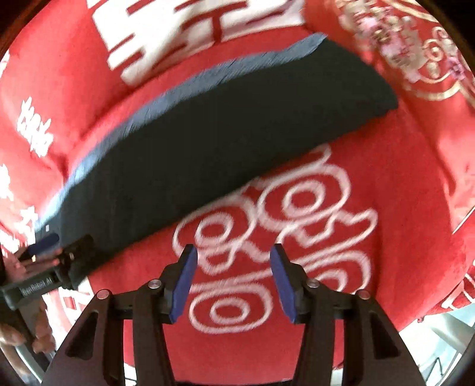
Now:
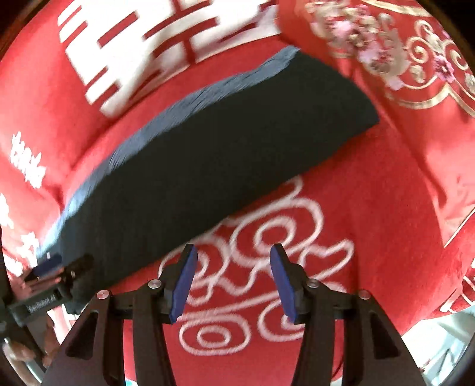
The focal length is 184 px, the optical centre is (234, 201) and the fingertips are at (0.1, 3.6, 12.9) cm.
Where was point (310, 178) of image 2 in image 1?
[338, 147]
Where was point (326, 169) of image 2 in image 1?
[352, 141]
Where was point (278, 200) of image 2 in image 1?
[307, 165]
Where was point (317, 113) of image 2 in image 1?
[340, 93]
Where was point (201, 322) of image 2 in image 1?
[218, 293]
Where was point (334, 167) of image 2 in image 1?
[359, 140]
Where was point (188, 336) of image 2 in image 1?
[200, 310]
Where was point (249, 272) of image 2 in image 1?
[276, 236]
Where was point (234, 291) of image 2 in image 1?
[259, 257]
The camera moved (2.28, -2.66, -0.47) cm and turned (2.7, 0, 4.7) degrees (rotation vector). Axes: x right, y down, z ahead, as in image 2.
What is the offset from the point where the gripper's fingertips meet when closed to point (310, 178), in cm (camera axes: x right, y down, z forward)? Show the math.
Match in image 1: (338, 147)
Lens distortion: too large to triangulate
Depth: about 13.9 cm
Right of the camera: about 6.2 cm
Down from the camera: about -1.9 cm
Offset = (right, down, depth) - fingertips = (6.2, -1.9, 13.9) - (0.1, 3.6, 12.9) = (6.1, -5.5, 1.0) cm
Between the fingers? no
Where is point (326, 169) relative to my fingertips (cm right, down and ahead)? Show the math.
Match in image 1: (352, 141)
Lens distortion: too large to triangulate
Depth: about 13.7 cm
Right of the camera: about 7.7 cm
Down from the camera: about -2.6 cm
Offset = (right, down, depth) - fingertips = (7.7, -2.6, 13.7) - (0.1, 3.6, 12.9) = (7.6, -6.2, 0.8) cm
Between the fingers? no
